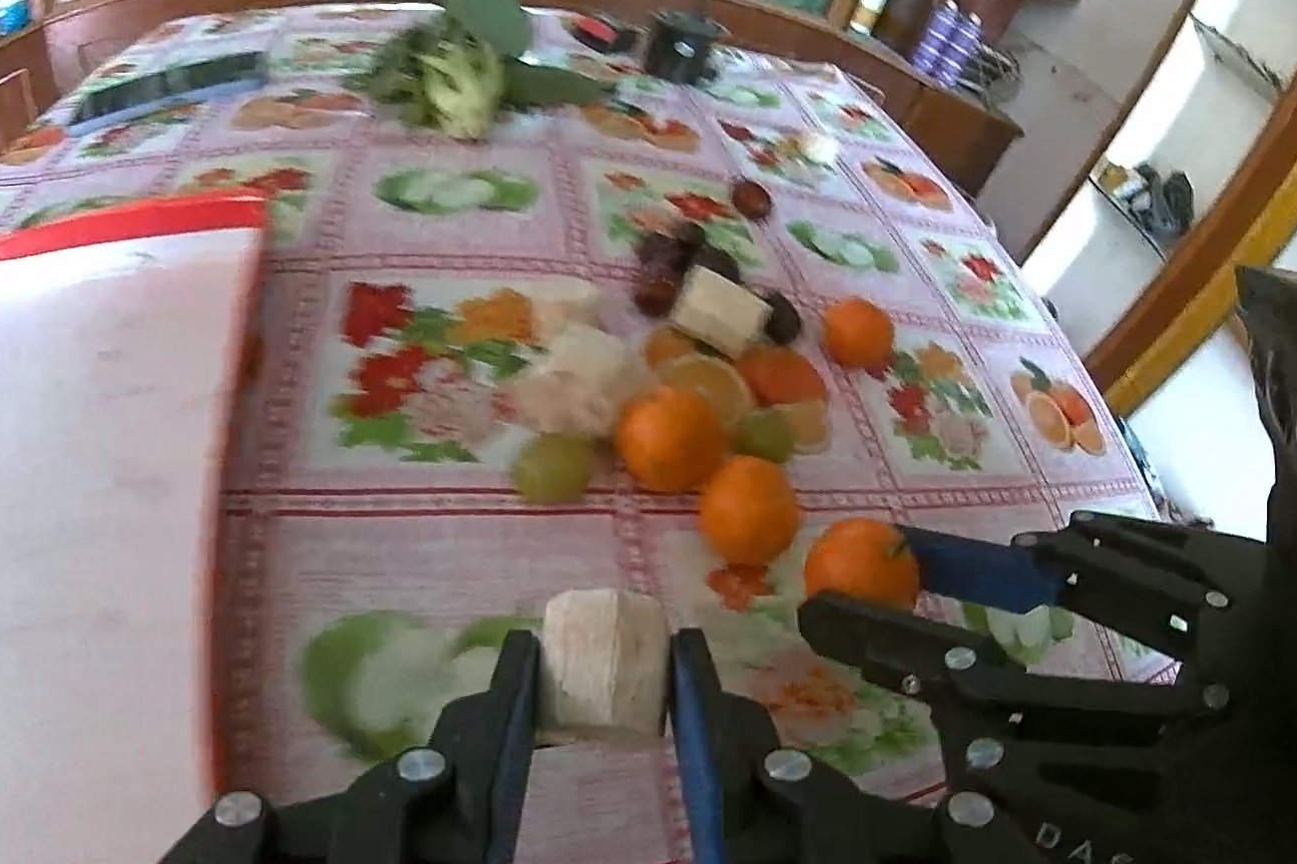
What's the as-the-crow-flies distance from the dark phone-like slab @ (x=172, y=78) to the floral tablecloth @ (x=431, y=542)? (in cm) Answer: 45.3 centimeters
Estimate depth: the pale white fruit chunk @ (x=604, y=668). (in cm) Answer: 10.3 centimeters
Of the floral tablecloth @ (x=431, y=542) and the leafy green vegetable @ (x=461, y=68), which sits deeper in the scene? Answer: the leafy green vegetable
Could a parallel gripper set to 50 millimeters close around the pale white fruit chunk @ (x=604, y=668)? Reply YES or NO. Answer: YES
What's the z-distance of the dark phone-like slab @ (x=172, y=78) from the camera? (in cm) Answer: 30.5 centimeters
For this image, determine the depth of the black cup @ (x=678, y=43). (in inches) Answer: 16.7 inches
